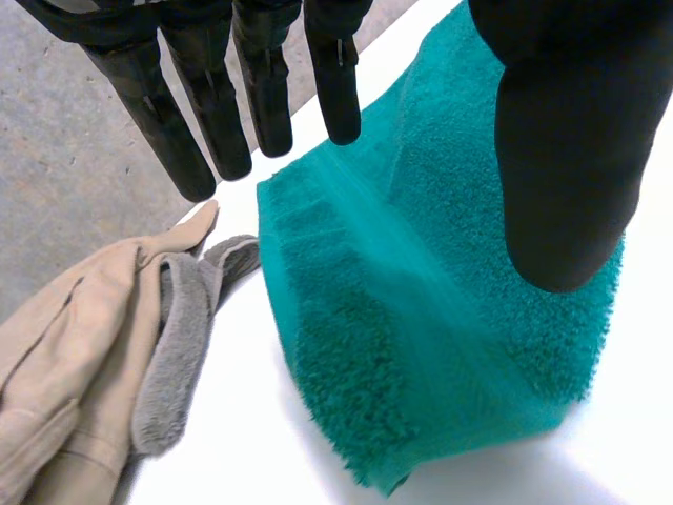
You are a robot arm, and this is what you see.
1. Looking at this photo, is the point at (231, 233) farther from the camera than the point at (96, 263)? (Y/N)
Y
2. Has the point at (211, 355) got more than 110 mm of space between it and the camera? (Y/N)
Y
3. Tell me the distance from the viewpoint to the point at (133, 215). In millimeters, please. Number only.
590
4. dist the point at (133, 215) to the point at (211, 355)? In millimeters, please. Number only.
388
